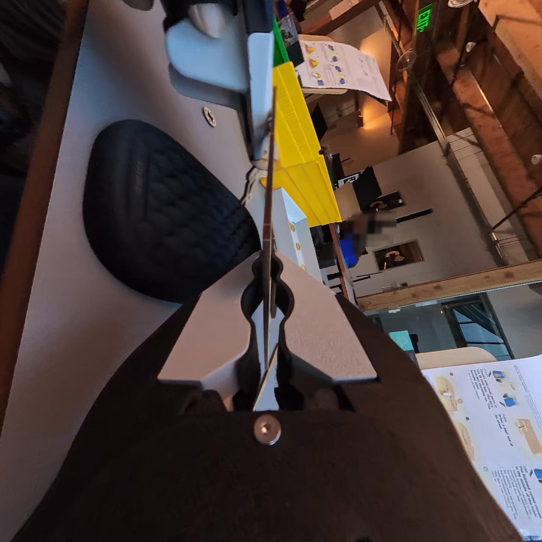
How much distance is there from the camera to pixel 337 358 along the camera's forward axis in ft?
0.230

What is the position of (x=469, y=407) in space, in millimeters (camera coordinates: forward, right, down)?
(488, 426, 293)

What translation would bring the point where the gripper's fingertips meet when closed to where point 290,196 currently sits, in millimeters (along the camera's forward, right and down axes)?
(293, 40, -133)

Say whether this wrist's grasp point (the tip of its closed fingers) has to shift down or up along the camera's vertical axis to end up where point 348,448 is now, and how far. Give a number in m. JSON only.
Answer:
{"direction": "down", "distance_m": 0.050}

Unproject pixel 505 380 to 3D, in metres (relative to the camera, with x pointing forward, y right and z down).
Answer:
(0.497, 0.513, 0.239)

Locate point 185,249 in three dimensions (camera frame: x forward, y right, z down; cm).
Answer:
(15.3, -5.7, -1.4)

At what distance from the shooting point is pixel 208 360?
0.069m

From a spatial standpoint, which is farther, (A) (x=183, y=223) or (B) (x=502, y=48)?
(B) (x=502, y=48)

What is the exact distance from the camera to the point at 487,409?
1.585 ft

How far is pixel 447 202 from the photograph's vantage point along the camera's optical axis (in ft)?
14.122

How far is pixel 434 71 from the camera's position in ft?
15.966

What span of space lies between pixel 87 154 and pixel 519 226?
5608mm

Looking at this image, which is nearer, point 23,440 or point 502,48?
point 23,440

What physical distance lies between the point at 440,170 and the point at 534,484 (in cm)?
548.1

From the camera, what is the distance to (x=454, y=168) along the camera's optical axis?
4.386 metres

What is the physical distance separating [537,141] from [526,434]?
4.576m

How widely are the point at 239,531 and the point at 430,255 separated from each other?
5170 millimetres

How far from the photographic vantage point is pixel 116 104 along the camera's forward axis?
156mm

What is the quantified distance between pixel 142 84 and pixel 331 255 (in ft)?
5.876

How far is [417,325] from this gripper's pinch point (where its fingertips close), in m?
4.363

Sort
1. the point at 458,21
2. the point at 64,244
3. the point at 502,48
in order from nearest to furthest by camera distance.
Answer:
1. the point at 64,244
2. the point at 502,48
3. the point at 458,21

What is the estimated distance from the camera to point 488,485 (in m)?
0.443

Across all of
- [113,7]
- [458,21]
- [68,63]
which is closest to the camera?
[68,63]

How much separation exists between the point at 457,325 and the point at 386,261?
1.564 metres

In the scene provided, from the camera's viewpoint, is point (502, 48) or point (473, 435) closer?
point (473, 435)

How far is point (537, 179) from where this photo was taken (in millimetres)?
3266

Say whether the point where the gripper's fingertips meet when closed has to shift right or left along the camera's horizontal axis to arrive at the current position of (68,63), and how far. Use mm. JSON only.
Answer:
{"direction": "left", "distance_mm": 120}
